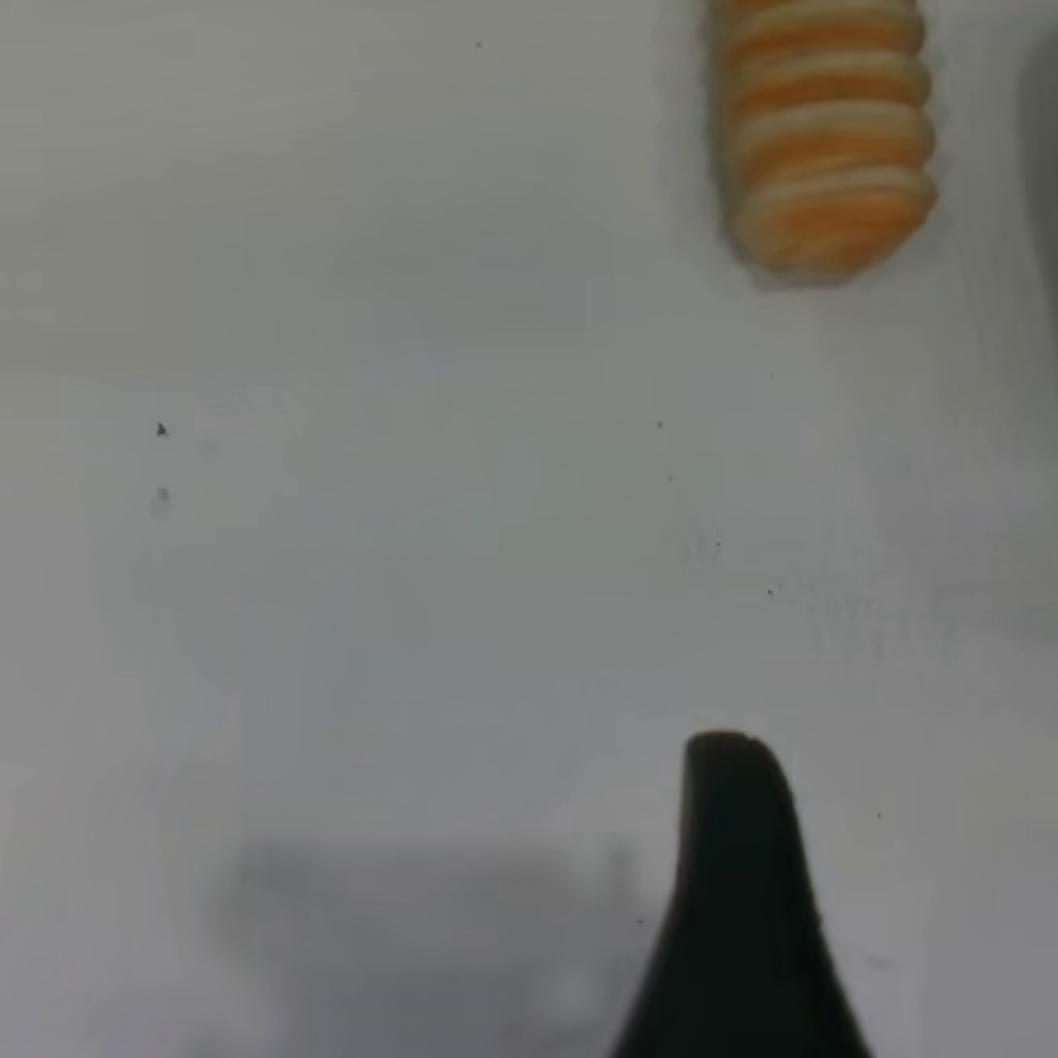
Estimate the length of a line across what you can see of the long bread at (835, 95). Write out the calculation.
Real size ~ 6.4 cm
Opposite edges: (715, 102), (931, 91)
Size in pixels = sqrt((931 - 715)**2 + (102 - 91)**2) = 216 px
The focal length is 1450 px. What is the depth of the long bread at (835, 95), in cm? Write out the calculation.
Depth = focal length * real size / size in pixels = 1450 * 6.4 / 216 = 43.0 cm
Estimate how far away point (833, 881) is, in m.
0.418
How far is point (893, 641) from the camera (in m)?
0.435
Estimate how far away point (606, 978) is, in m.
0.411
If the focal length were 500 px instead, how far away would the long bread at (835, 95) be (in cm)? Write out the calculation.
Depth = focal length * real size / size in pixels = 500 * 6.4 / 216 = 14.8 cm
